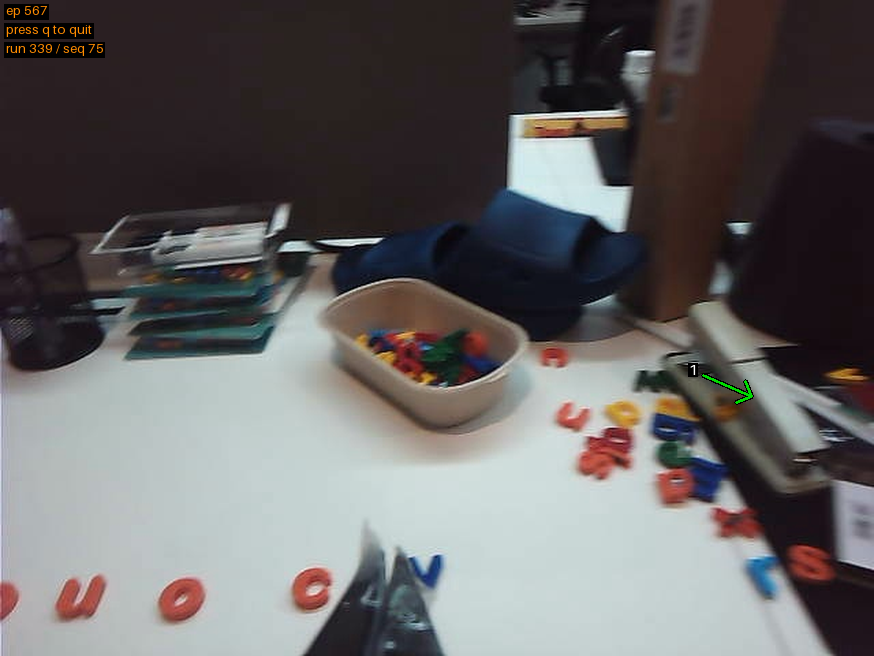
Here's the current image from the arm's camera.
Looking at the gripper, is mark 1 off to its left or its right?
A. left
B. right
B
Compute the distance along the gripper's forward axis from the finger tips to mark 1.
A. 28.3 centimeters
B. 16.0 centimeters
A
